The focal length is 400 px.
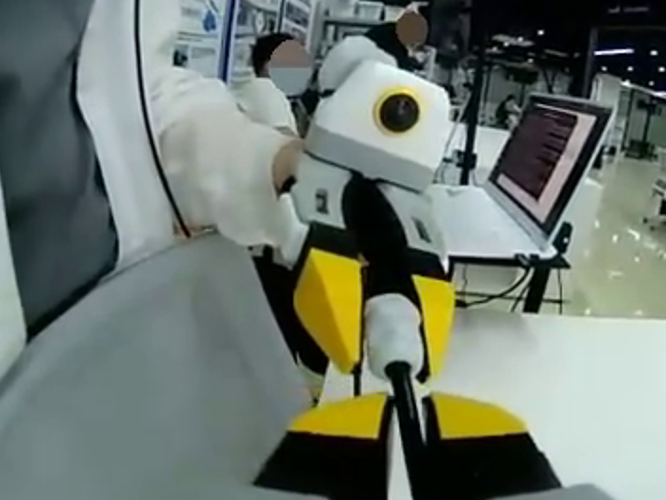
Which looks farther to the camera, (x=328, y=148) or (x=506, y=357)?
(x=506, y=357)

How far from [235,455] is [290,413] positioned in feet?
0.336

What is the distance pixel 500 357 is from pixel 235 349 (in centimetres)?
39.4

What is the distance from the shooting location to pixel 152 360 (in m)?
0.279

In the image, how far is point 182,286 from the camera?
12.64 inches

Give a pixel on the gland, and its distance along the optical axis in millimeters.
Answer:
(392, 326), 144 millimeters

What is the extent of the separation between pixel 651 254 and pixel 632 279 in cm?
76.5

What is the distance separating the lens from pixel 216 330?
0.350m

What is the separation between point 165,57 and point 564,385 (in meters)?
0.637

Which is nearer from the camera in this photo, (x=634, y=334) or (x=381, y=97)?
(x=381, y=97)

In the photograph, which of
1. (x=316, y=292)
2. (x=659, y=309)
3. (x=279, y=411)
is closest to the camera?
(x=316, y=292)

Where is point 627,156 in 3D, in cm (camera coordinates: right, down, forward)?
(386.5, -121.1, 411.8)

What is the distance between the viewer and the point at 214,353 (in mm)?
342

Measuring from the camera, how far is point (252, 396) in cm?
37.5

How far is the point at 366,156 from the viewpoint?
0.221 m

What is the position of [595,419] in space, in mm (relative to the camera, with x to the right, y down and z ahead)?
(332, 239, 410)

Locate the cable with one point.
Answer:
(411, 428)

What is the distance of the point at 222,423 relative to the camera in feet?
1.080

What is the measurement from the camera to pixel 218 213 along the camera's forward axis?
0.327 meters
